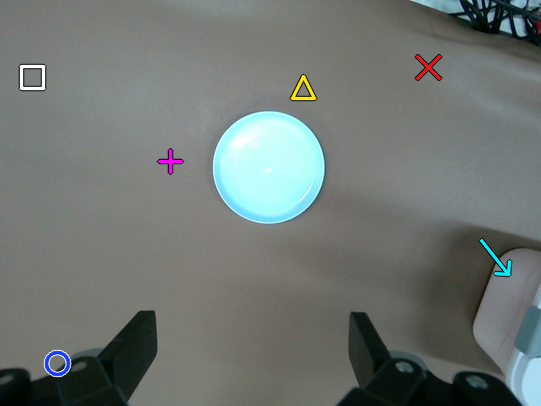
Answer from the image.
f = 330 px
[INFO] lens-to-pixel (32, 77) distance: 21.7 in
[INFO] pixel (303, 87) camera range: 21.5 in
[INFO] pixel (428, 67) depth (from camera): 21.1 in
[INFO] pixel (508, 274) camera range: 20.9 in
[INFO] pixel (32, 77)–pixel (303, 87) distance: 18.0 in
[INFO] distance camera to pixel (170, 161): 22.3 in
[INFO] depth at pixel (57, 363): 24.6 in
